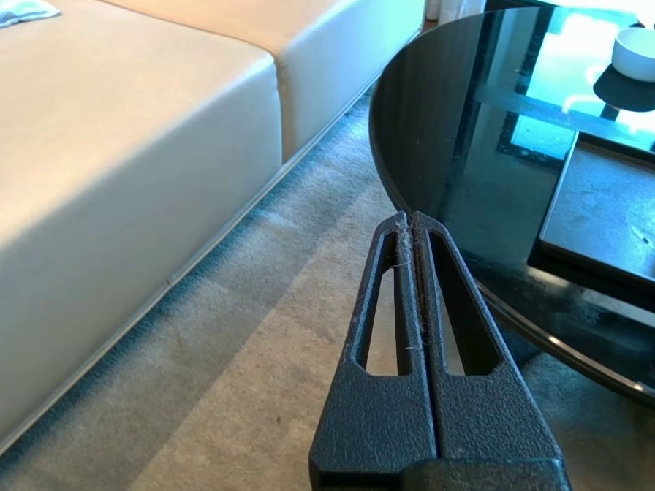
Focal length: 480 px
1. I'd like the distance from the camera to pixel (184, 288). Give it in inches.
40.8 inches
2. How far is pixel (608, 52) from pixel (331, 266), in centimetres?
69.1 centimetres
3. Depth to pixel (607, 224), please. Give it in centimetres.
51.5 centimetres
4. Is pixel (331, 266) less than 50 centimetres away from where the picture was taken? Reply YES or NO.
NO
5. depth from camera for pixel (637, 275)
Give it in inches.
17.5 inches
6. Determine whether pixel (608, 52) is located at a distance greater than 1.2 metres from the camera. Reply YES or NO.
NO
